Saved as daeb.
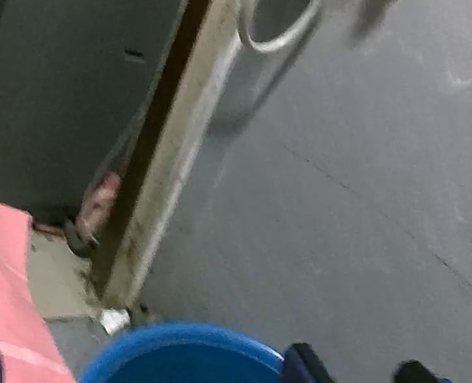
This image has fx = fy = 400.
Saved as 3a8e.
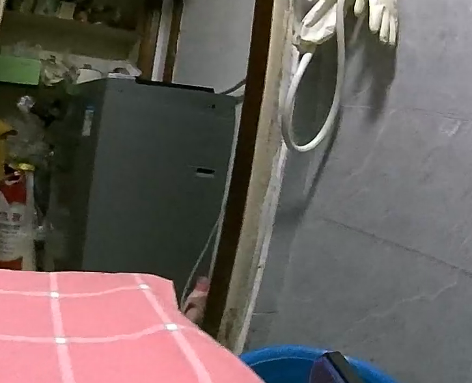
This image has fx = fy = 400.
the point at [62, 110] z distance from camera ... 145.8 cm.
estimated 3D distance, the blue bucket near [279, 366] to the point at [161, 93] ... 92.4 cm.
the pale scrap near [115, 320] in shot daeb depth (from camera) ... 90.6 cm.
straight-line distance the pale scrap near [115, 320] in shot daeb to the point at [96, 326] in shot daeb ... 4.8 cm.
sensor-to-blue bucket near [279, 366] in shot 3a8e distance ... 54.5 cm.
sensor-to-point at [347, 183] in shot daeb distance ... 69.7 cm.
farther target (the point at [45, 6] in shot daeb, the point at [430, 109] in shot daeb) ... The point at [45, 6] in shot daeb.
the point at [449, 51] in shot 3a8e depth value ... 74.4 cm.
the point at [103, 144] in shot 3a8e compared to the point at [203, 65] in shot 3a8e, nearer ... The point at [103, 144] in shot 3a8e.
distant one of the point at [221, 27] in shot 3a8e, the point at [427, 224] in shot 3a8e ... The point at [221, 27] in shot 3a8e.
